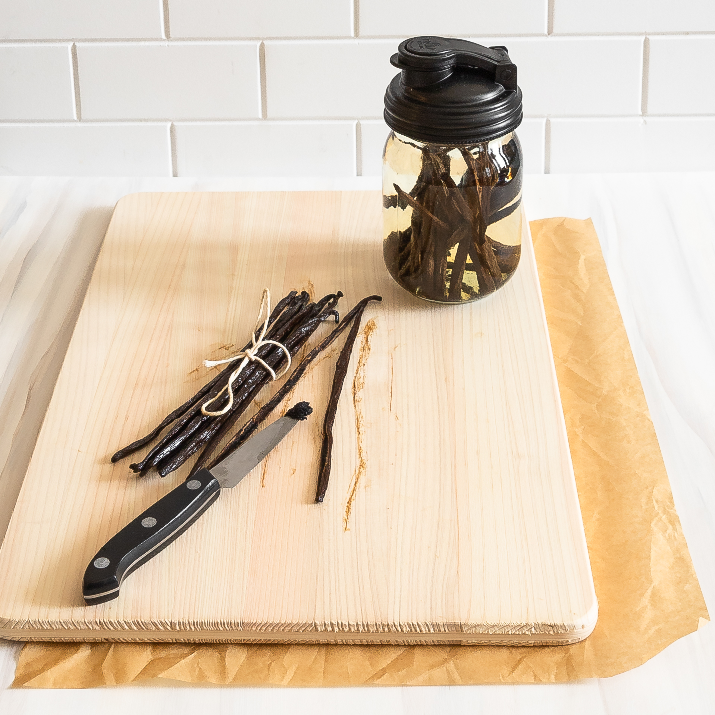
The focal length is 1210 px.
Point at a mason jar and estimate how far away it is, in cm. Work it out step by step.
Pixel: (451, 170)
Endpoints: (451, 301), (453, 41)
Span in the image = sqrt((453 - 451)^2 + (301 - 41)^2) = 260 px
Real span: about 14.8 cm
Depth = focal length * real span / span in the image = 1210 * 14.8 / 260 = 68.9 cm
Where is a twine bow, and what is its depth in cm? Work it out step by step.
Pixel: (247, 358)
Endpoints: (211, 415), (269, 291)
Span in the image = sqrt((269 - 211)^2 + (415 - 291)^2) = 137 px
Real span: about 7.9 cm
Depth = focal length * real span / span in the image = 1210 * 7.9 / 137 = 69.8 cm
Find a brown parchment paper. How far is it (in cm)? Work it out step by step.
Pixel: (608, 513)
Endpoints: (13, 683), (654, 443)
Span in the image = sqrt((654 - 13)^2 + (683 - 443)^2) = 684 px
Real span: about 34.3 cm
Depth = focal length * real span / span in the image = 1210 * 34.3 / 684 = 60.7 cm
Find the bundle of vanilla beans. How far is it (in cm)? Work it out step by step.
Pixel: (244, 389)
Endpoints: (137, 473), (379, 297)
Span in the image = sqrt((379 - 137)^2 + (473 - 297)^2) = 299 px
Real span: about 16.7 cm
Depth = focal length * real span / span in the image = 1210 * 16.7 / 299 = 67.6 cm
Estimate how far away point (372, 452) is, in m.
0.650
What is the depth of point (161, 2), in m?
0.871
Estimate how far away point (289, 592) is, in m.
0.586
